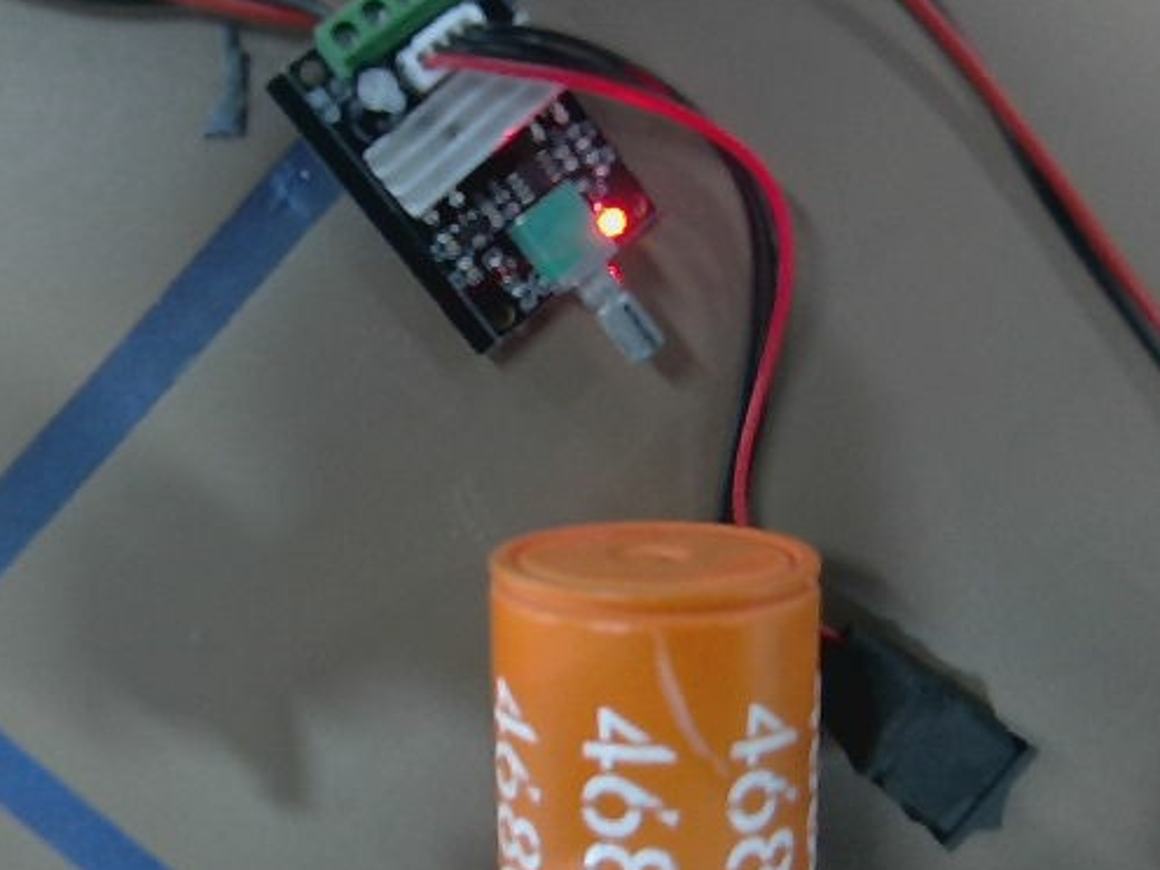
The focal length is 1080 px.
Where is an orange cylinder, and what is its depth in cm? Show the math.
Pixel: (656, 644)
Opposite edges: (499, 805), (812, 805)
Size in pixels = 812 - 499 = 313 px
Real size ≈ 4.3 cm
Depth = focal length · real size / size in pixels = 1080 · 4.3 / 313 = 14.8 cm
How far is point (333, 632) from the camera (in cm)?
17.8
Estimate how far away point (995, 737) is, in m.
0.171
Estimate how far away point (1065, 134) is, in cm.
16.9
